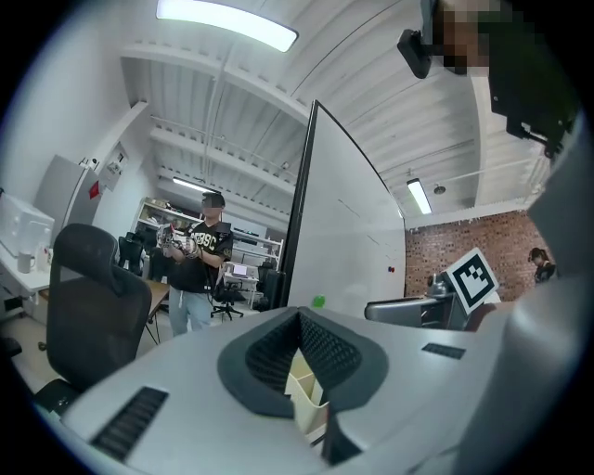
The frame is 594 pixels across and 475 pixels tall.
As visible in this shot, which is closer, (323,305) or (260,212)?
(323,305)

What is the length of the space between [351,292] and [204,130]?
3003 mm

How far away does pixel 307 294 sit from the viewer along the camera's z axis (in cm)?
27.8

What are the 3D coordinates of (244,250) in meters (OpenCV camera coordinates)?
(-1.773, 0.461, 4.469)

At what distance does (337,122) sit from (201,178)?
415.2 centimetres

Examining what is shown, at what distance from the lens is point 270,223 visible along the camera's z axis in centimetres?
481.4

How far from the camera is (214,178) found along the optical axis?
128.75 inches

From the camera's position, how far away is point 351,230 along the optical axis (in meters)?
0.418

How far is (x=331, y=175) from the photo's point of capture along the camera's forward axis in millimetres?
384

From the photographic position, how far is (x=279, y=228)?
4962 millimetres

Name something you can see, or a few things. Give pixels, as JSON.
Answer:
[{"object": "box", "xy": [308, 392]}]

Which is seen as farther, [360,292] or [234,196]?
[234,196]

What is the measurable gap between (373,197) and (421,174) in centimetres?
263.7

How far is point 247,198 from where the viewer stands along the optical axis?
422.0cm

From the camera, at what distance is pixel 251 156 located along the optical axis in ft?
7.980

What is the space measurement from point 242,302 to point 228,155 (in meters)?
3.724

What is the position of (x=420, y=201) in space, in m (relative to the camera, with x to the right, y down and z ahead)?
(2.320, -0.669, 2.104)

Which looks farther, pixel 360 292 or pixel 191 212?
pixel 191 212
